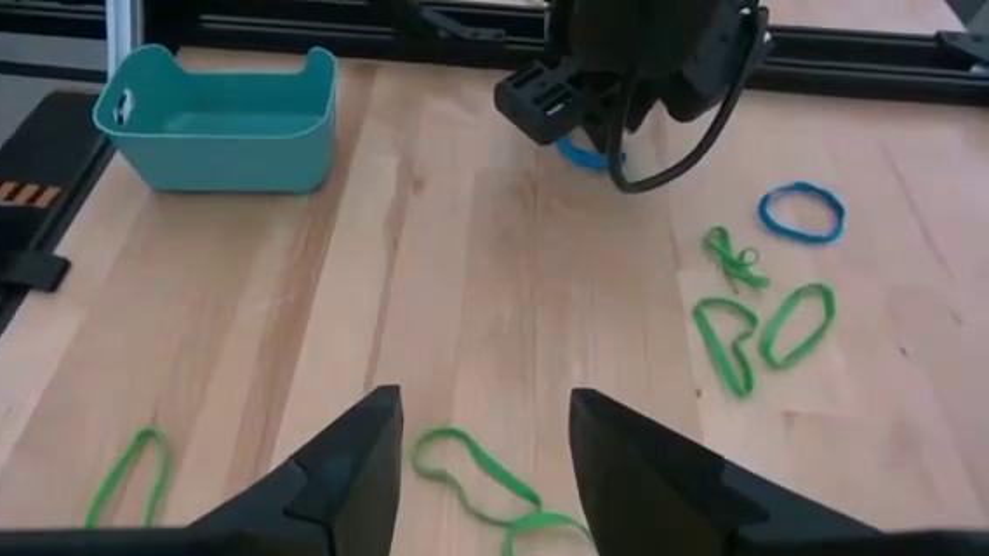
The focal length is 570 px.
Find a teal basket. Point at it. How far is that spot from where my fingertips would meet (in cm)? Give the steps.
Where the fingertips would meet: pixel (490, 412), depth ≈ 10.9 cm
Teal basket: pixel (265, 141), depth ≈ 35.4 cm
Forward = object depth − fingertip depth = 35.4 − 10.9 = 24.5 cm
Right of the fingertips ≈ -11.8 cm
Down from the fingertips ≈ -12.8 cm
Distance = √(forward² + right² + down²) = √(24.5² + (-11.8)² + (-12.8)²) = 30.1 cm
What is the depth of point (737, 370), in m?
0.334
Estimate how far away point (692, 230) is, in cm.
39.5
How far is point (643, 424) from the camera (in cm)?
9.0
